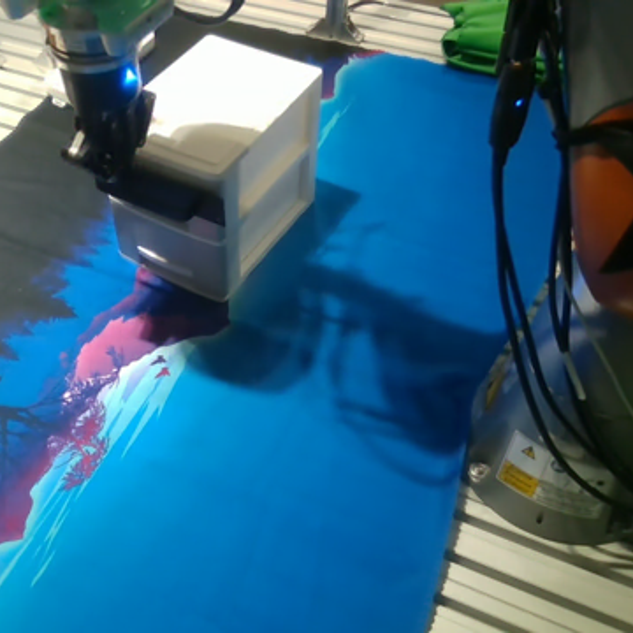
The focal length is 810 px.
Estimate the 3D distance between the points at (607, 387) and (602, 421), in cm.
2.9
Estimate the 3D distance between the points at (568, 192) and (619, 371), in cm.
19.4
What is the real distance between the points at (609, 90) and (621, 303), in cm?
13.4
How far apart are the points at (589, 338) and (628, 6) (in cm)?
29.2
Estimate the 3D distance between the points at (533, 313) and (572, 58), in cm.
26.6
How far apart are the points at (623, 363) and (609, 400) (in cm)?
3.2
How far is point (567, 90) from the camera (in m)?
0.52
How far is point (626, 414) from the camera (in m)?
0.65
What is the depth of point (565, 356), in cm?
67.0
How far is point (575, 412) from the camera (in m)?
0.67
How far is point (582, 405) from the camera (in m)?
0.66
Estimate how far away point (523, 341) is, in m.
0.71
